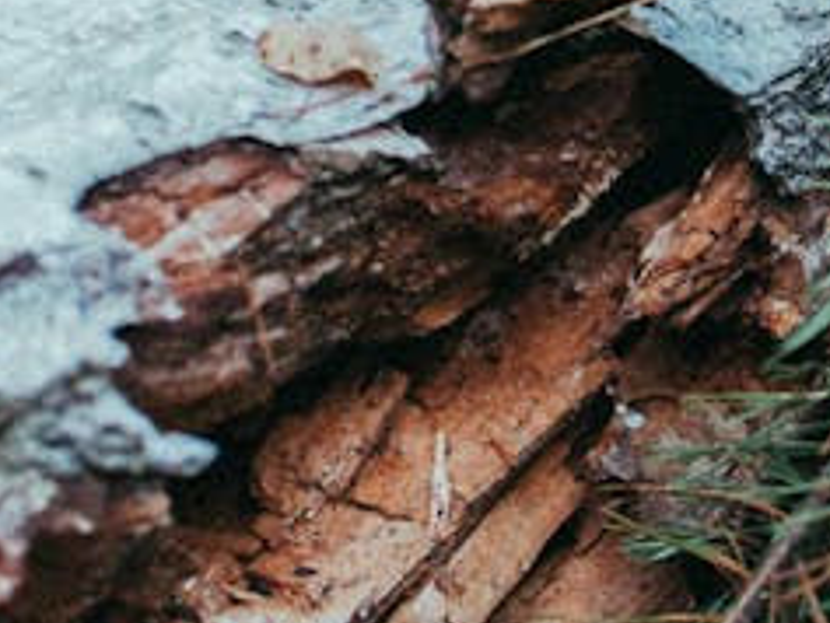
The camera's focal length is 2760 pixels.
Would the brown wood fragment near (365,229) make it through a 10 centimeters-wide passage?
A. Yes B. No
A. Yes

